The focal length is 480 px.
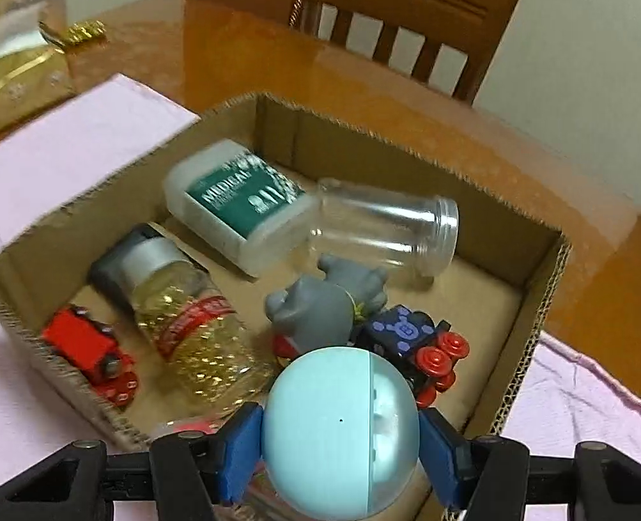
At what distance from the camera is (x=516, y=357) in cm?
22.5

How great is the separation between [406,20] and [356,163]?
0.527 m

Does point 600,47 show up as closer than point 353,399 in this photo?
No

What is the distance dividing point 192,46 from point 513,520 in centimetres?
61.8

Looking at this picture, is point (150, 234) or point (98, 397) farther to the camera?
point (150, 234)

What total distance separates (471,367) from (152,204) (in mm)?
233

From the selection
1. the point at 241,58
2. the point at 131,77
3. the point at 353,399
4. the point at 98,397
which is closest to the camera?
the point at 353,399

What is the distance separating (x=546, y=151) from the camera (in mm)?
496

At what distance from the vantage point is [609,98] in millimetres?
1593

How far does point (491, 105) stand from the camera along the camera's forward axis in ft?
6.473

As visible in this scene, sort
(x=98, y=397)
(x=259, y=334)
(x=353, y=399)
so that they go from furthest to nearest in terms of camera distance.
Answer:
(x=259, y=334), (x=98, y=397), (x=353, y=399)

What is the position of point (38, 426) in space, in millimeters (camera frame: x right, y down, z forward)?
(-166, 92, 230)

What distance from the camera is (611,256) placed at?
392 mm

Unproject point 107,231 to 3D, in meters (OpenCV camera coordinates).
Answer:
(-0.135, -0.020, 0.282)

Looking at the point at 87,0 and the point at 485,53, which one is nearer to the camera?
the point at 485,53

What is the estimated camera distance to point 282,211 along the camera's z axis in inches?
11.24

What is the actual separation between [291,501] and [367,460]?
0.026 meters

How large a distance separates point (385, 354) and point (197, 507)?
177mm

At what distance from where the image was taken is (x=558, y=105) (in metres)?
1.758

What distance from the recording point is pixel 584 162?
1.825 meters

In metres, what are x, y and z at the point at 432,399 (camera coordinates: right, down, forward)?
(0.061, 0.075, 0.244)

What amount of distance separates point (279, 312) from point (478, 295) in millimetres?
159

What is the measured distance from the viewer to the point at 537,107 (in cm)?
183.5
